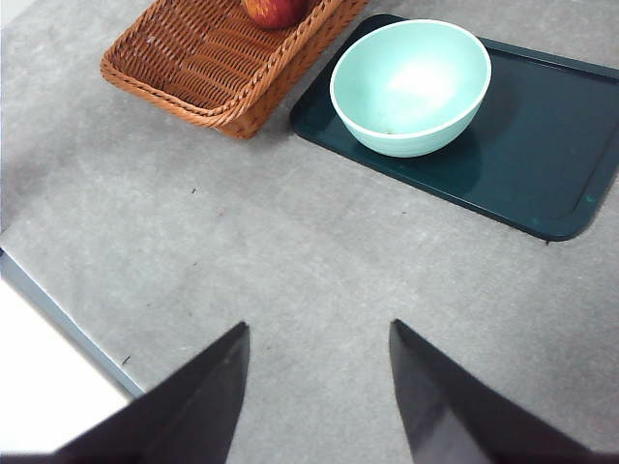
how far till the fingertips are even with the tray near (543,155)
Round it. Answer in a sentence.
Along the tool axis, the tray near (543,155) sits beyond the tool tip by 0.23 m.

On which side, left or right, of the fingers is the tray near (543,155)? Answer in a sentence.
The lateral correction needed for the tray near (543,155) is to the right.

